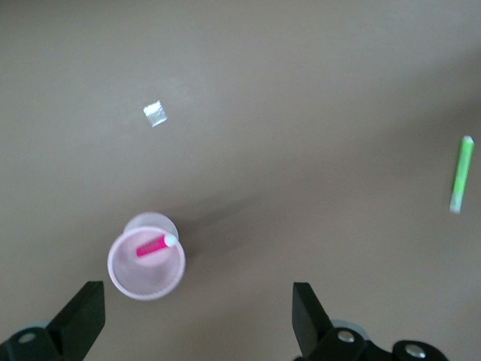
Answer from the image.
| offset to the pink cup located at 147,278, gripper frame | 0.090 m to the left / 0.113 m down / 0.261 m forward. |
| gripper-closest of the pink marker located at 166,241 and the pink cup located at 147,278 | The pink marker. |
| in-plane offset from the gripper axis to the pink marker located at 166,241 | 0.054 m to the left / 0.047 m down. |
